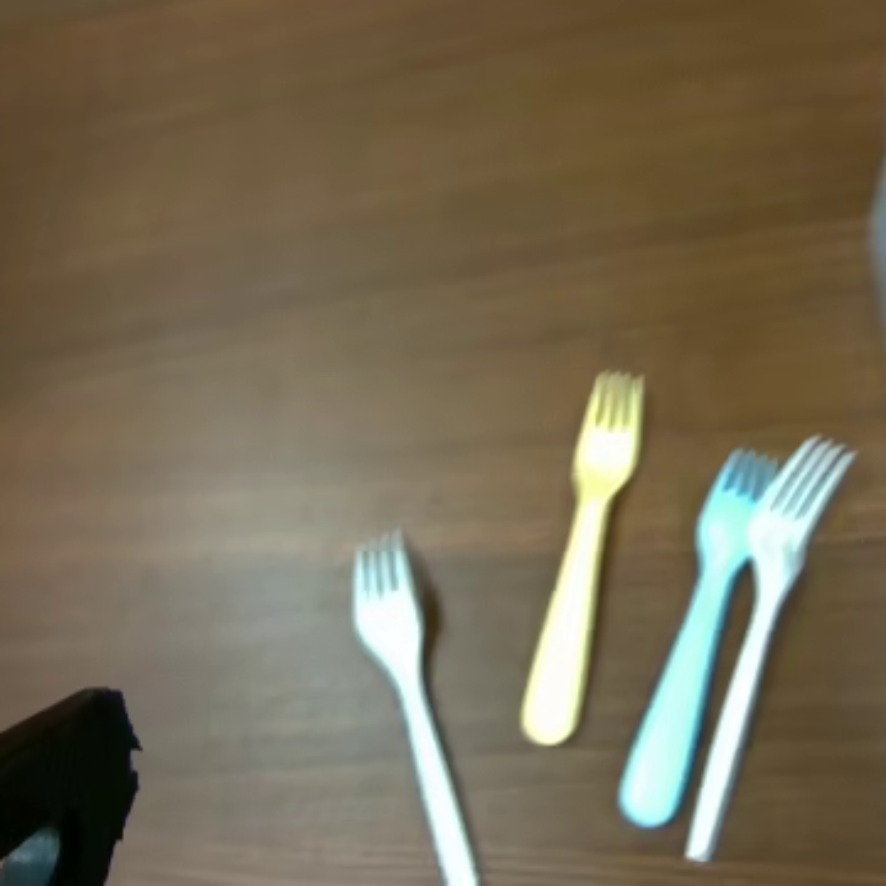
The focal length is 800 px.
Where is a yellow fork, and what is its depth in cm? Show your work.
Location: (586, 564)
Edges: (547, 743), (624, 372)
Apparent span = √((624 - 547)² + (743 - 372)²) = 379 px
True span ≈ 16.6 cm
Distance = focal length · true span / apparent span = 800 · 16.6 / 379 = 35.0 cm
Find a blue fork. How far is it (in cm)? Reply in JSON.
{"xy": [687, 643], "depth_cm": 32.7}
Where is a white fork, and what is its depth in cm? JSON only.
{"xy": [407, 702], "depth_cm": 34.0}
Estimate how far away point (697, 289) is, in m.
0.38
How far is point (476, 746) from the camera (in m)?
0.34
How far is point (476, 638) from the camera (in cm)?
35.0
